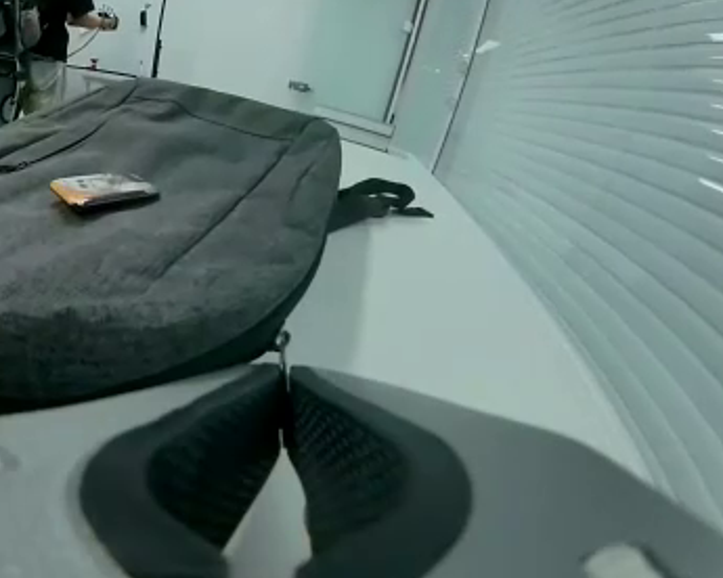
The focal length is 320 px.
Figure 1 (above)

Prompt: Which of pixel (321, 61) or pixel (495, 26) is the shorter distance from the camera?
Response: pixel (495, 26)

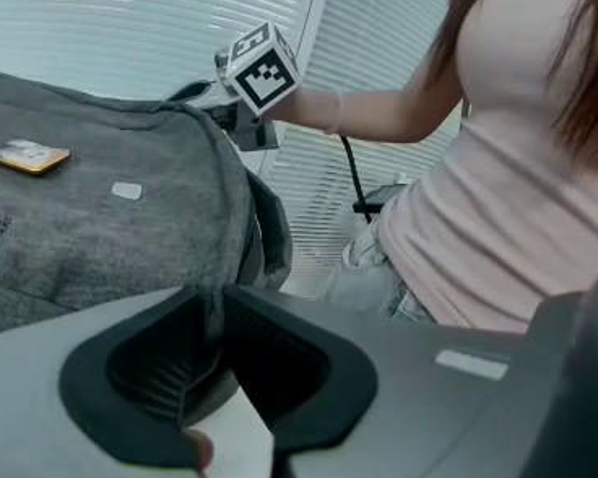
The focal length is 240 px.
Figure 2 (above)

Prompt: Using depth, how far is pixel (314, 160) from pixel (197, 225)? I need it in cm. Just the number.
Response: 65.6

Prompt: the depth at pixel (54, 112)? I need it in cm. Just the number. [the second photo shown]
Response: 14.8

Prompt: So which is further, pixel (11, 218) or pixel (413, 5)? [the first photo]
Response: pixel (413, 5)

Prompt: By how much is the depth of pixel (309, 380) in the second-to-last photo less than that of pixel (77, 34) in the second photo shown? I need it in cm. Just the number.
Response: 14.4

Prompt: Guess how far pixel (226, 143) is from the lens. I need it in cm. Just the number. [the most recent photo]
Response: 17.9

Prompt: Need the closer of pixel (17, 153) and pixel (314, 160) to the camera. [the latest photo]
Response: pixel (17, 153)

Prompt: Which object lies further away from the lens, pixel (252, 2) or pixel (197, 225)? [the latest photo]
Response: pixel (252, 2)

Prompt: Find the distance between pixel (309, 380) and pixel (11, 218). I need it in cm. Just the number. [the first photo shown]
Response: 18.7

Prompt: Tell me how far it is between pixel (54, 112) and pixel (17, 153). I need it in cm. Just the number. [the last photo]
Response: 9.9

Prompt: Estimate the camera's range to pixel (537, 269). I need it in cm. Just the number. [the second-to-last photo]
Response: 39.3

